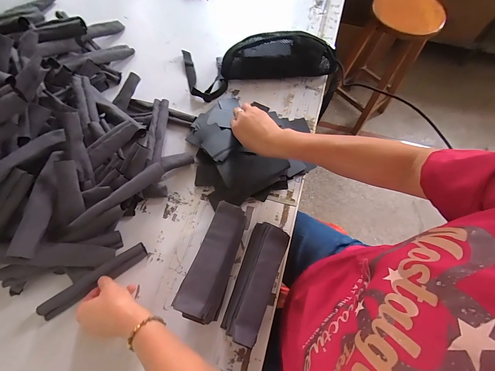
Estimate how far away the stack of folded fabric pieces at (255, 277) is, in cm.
44.6
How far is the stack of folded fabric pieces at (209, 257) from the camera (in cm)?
45.4
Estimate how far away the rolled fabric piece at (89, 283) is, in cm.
46.4
